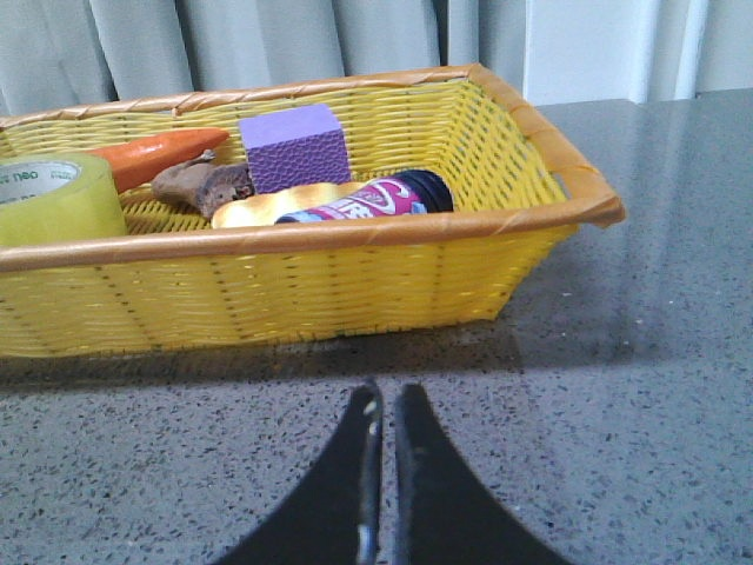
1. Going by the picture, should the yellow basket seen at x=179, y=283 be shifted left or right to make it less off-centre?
right
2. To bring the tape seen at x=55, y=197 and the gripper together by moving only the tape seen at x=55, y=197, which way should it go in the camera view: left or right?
right
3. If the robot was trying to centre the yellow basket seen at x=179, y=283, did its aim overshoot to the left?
no
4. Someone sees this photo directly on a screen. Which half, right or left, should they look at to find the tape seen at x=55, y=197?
left
